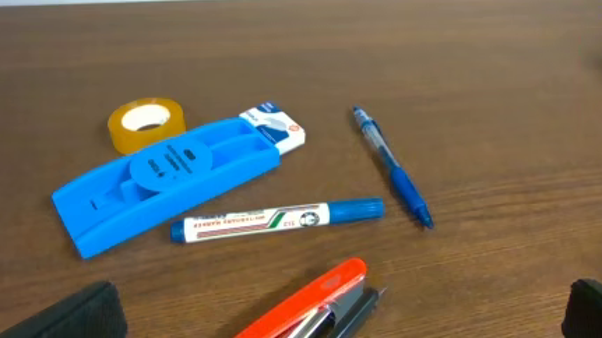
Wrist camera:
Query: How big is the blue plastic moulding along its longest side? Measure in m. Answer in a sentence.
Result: The overall length of the blue plastic moulding works out to 0.172 m.
